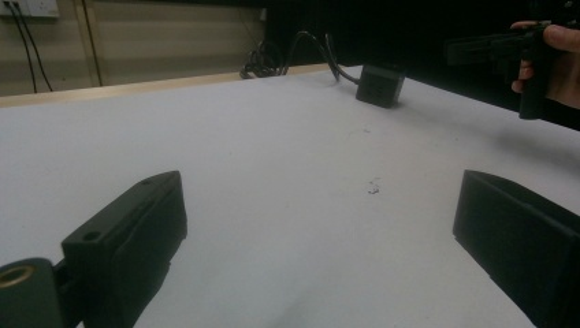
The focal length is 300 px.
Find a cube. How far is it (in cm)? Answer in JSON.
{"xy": [379, 85], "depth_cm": 45.1}
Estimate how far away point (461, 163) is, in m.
0.34
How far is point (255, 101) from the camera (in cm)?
41.6
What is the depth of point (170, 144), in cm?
29.1
